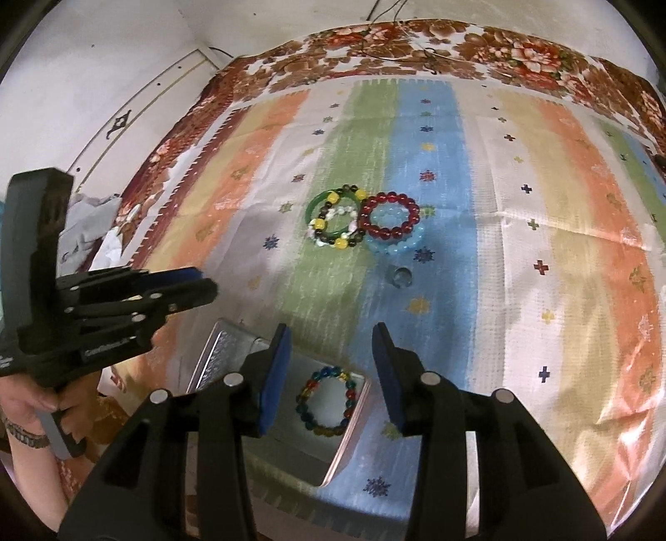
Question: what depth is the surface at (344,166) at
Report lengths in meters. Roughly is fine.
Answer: about 0.36 m

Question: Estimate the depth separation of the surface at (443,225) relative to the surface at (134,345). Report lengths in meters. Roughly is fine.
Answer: about 0.18 m

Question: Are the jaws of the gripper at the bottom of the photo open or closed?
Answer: The gripper is open, with a gap between its two jaws.

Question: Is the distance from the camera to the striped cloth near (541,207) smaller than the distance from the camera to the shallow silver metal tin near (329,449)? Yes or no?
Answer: no

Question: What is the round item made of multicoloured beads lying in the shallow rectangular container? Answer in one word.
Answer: Bracelet

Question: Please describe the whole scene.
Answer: A bed or similar surface is covered with a pastel striped cloth dotted with small star and cross shapes, with a brown and red floral fabric around its edge. Several bracelets and a small ring lie on the cloth, and one beaded bracelet sits in a shallow rectangular container. Black gripper jaws reach in from the bottom, and a hand holds another black gripper on the left.

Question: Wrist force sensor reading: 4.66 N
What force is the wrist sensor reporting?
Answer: 4.66 N

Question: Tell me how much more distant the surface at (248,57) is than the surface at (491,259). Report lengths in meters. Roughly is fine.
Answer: about 0.56 m

